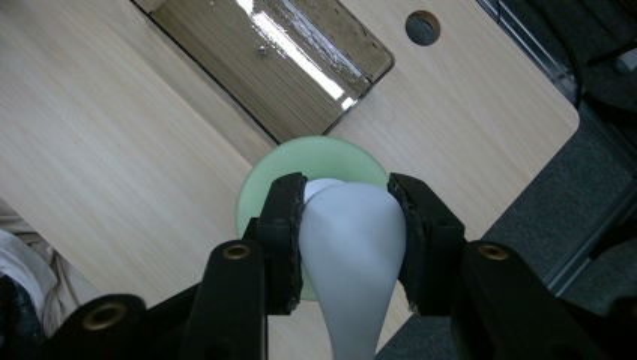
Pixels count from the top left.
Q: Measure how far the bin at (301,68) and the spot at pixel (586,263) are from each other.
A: ~1.241 metres
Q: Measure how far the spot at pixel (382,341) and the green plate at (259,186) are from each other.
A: ~0.328 metres
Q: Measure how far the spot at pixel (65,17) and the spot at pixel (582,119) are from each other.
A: ~1.434 metres
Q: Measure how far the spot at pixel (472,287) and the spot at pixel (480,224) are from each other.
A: ~0.401 metres
